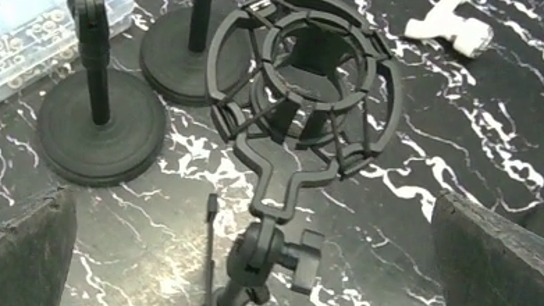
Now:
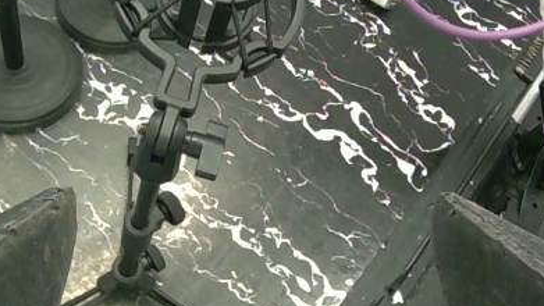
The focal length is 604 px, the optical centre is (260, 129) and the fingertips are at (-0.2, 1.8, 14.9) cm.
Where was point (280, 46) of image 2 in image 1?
[377, 149]
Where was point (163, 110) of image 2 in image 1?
[260, 220]
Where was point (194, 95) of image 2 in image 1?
[290, 203]
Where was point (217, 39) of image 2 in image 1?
[313, 137]
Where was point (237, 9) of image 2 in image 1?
[335, 114]
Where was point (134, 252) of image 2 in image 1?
out of view
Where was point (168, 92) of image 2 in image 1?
[265, 200]
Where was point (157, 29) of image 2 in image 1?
[253, 128]
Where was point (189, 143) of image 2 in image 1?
[286, 256]
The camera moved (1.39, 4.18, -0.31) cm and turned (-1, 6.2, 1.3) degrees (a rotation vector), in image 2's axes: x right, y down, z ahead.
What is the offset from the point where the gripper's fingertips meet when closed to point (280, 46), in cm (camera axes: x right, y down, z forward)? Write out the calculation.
In image 1: (377, 149)
Lens distortion: small
Corrected for the turn = (377, 149) rotated by (1, -6.2, -1.3) degrees = (311, 136)
Shift in y = 136 - 46 = 90 px
Pixels from centre = 136 - 129 = 7 px
Depth = (focal length * move down - pixels from centre * move ahead) / shift = (604 * 4.18 - 7 * (-0.31)) / 90 = (2524.72 - (-2.17)) / 90 = 2526.89 / 90 = 28.1 cm
Right of the camera = (x - centre x) * depth / focal length = (280 - 260) * 28.1 / 604 = 0.9 cm
Down from the camera = (y - centre y) * depth / focal length = (46 - 129) * 28.1 / 604 = -3.9 cm
Offset = (right, down, depth) - fingertips = (0.9, -3.9, 28.1) - (-0.2, 1.8, 14.9) = (1.1, -5.7, 13.2) cm
Is that point where the fingertips would close? no
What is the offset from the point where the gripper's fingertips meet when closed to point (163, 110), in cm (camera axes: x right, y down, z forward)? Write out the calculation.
In image 1: (260, 220)
Lens distortion: small
Corrected for the turn = (260, 220) rotated by (1, -6.2, -1.3) degrees = (196, 210)
Shift in y = 210 - 110 = 100 px
Pixels from centre = 210 - 129 = 81 px
Depth = (focal length * move down - pixels from centre * move ahead) / shift = (604 * 4.18 - 81 * (-0.31)) / 100 = (2524.72 - (-25.11)) / 100 = 2549.83 / 100 = 25.5 cm
Right of the camera = (x - centre x) * depth / focal length = (163 - 260) * 25.5 / 604 = -4.1 cm
Down from the camera = (y - centre y) * depth / focal length = (110 - 129) * 25.5 / 604 = -0.8 cm
Offset = (right, down, depth) - fingertips = (-4.1, -0.8, 25.5) - (-0.2, 1.8, 14.9) = (-3.9, -2.6, 10.6) cm
Is that point where the fingertips would close? no
